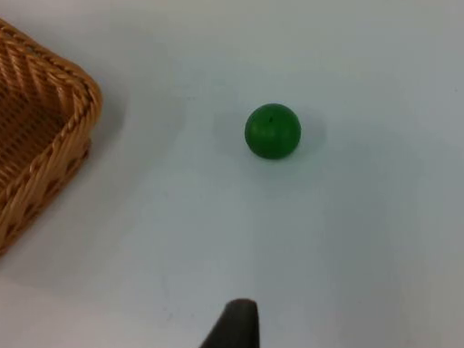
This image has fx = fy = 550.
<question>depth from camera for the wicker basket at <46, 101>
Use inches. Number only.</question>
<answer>17.8</answer>
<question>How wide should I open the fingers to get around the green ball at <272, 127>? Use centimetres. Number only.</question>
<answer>4.3</answer>
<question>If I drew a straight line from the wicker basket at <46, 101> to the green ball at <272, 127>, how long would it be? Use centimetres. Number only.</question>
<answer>18.8</answer>
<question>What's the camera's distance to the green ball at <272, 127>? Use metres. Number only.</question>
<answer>0.422</answer>
